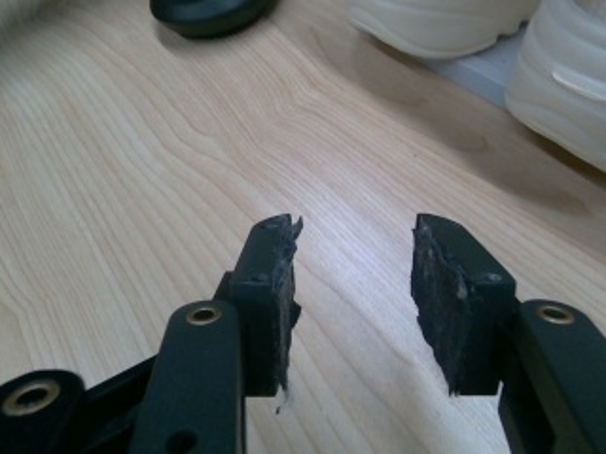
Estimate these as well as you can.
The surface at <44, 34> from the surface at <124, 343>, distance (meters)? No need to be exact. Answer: I get 0.27 m.
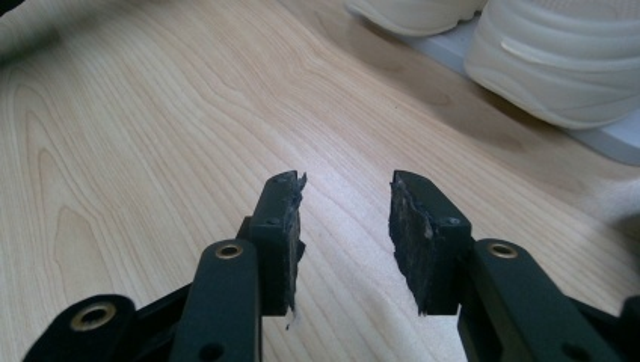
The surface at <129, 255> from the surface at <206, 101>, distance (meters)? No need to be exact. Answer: I get 0.11 m.
